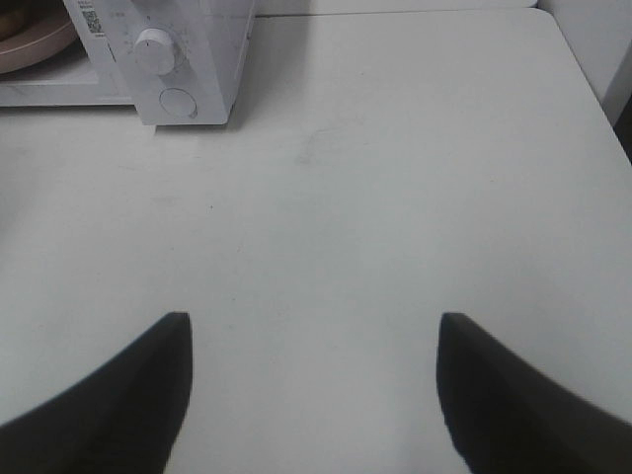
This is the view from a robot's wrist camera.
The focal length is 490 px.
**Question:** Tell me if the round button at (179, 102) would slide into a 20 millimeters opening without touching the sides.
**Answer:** No

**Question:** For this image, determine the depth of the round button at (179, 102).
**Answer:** 50 centimeters

